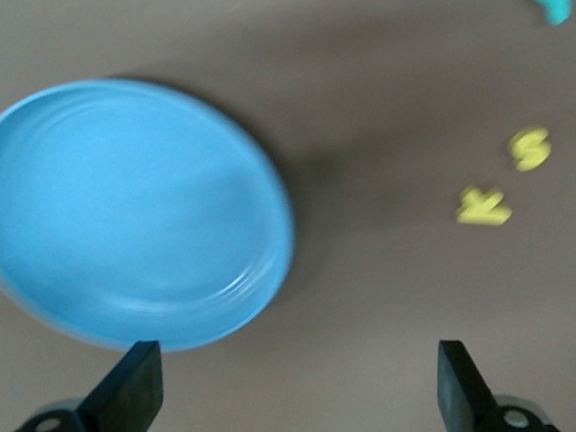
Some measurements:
required lateral move for the blue plate at (126, 213) ... left
approach-axis distance from the jaw tips to the blue plate at (126, 213) ... 149 mm
